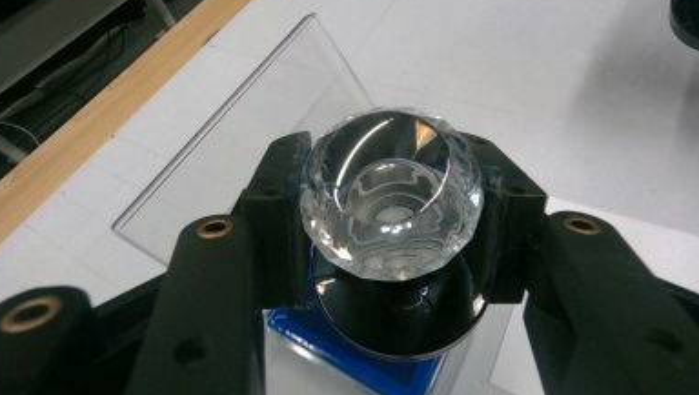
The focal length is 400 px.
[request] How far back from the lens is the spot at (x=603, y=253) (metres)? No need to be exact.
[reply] 0.07
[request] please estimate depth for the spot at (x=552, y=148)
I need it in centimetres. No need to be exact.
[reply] 23
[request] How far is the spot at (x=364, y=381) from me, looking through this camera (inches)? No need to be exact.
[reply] 7
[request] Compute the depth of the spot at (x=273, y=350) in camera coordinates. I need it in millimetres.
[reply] 204
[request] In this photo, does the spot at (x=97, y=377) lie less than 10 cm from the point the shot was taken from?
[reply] yes
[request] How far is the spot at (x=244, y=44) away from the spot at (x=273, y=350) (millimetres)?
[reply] 274
